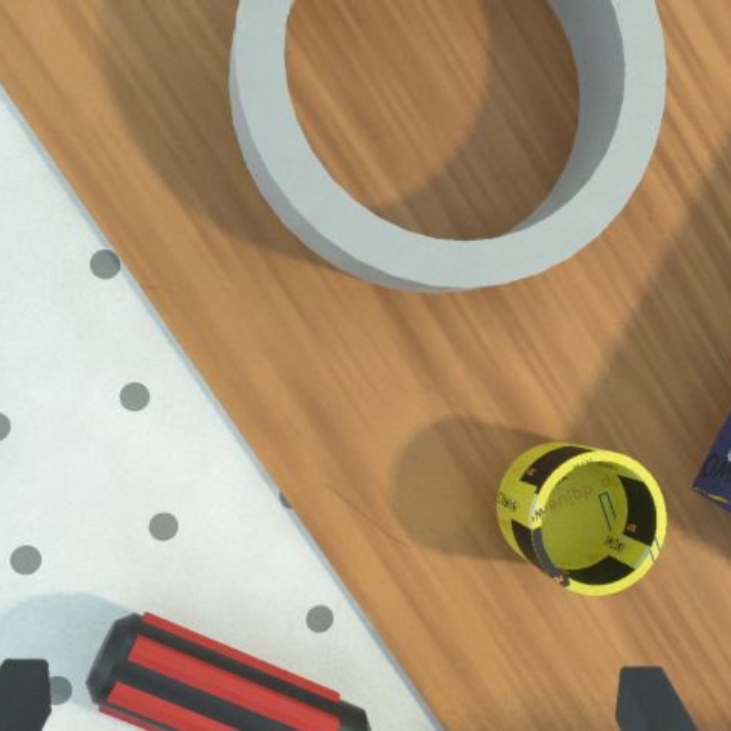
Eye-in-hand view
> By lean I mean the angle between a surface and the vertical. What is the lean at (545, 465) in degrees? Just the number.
1
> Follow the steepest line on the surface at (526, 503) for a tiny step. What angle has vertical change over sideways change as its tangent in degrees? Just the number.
90
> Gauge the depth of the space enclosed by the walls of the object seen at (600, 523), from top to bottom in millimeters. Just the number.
19
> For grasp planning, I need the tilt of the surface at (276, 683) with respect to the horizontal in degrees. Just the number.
68
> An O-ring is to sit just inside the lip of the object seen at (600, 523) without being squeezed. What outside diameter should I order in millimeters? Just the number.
28
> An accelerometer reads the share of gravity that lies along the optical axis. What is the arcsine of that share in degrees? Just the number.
79
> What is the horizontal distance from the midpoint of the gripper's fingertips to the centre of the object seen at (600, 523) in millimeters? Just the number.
70
